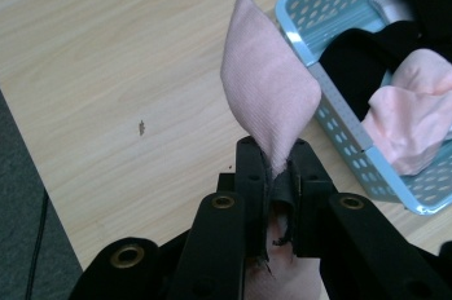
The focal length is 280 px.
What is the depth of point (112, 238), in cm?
27.4
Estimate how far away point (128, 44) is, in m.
0.312
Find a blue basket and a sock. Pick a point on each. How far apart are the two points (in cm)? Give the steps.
Blue basket: at (317, 12), depth: about 28.7 cm
Sock: at (416, 104), depth: about 27.1 cm
Gap across the image: about 13.3 cm
Depth gap = 28.7 - 27.1 = 1.6 cm
Straight-line distance = sqrt(gap across the image^2 + depth gap^2) = sqrt(13.3^2 + 1.6^2) = 13.4 cm
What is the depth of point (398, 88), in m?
0.283
